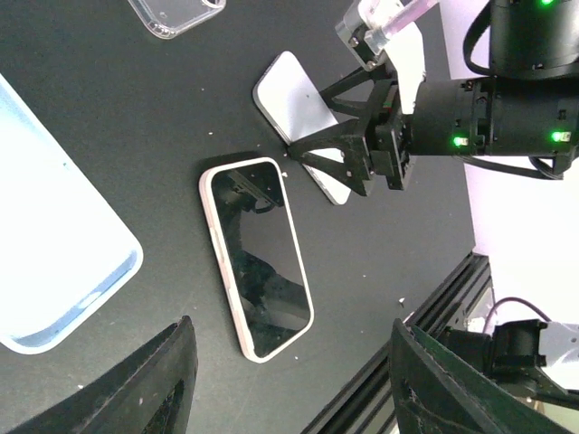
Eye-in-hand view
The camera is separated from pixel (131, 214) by 215 millimetres.
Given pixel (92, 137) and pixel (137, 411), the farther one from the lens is pixel (92, 137).
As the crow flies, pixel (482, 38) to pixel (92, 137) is 731 millimetres.
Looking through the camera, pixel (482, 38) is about 667 millimetres away.
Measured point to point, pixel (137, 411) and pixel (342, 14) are 437 millimetres apart.
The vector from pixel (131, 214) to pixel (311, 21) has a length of 271 millimetres.
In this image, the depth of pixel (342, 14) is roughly 398 millimetres.
